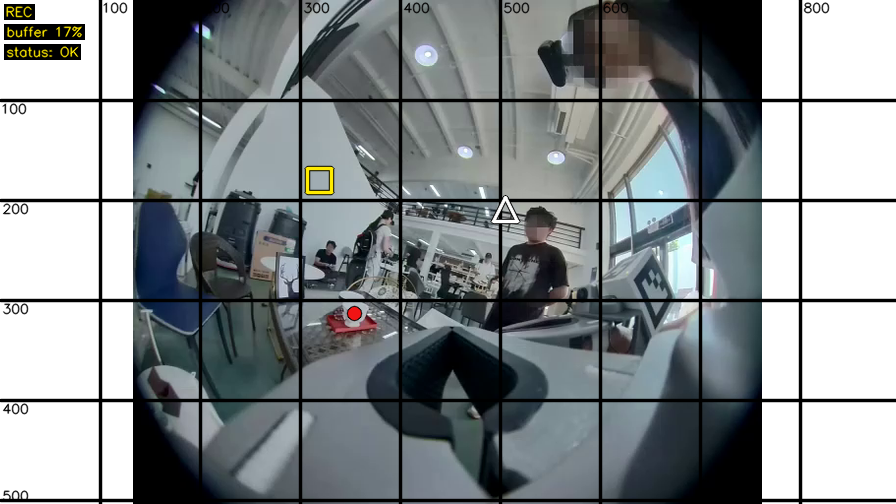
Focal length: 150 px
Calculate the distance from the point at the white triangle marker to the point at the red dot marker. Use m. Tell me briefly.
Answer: ~5.34 m
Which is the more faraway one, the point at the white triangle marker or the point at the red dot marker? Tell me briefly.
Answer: That would be the point at the white triangle marker.
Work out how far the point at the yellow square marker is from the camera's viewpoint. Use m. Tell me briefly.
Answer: Depth: 2.31 m.
